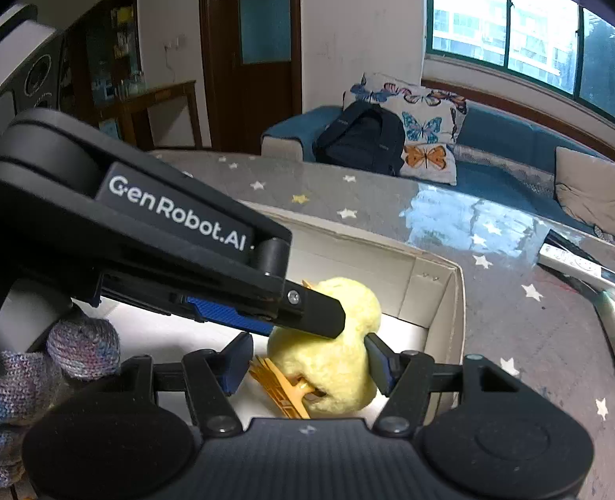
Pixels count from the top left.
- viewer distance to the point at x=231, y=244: 0.07m
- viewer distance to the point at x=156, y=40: 1.87m
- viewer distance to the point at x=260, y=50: 1.97m
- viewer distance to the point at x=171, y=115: 2.30m
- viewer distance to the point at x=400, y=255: 0.21m
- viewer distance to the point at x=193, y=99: 2.12m
